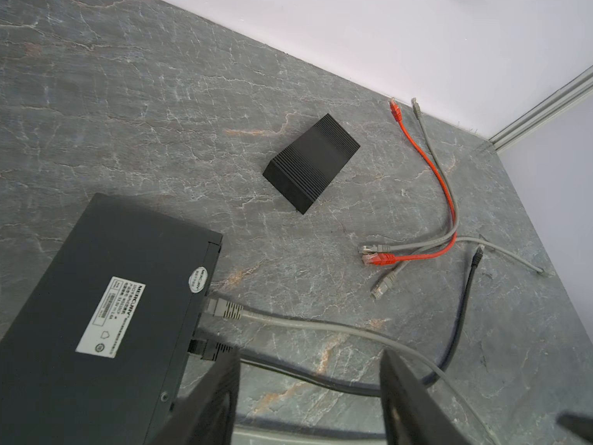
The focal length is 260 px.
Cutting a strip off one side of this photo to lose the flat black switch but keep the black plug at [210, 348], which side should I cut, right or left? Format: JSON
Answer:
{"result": "left"}
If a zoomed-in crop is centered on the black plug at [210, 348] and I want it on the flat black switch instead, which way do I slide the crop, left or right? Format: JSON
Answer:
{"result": "left"}
